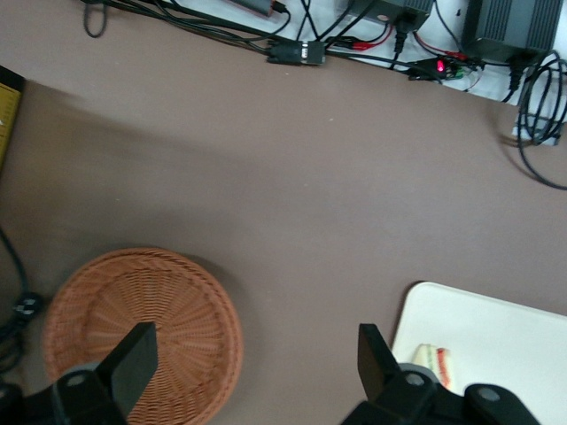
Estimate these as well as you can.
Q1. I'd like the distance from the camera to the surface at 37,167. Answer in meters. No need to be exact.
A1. 0.55 meters

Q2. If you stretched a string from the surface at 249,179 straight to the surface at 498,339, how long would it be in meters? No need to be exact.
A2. 0.49 meters

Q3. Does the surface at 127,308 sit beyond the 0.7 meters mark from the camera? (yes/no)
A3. No

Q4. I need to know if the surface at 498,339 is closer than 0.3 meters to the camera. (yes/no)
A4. No

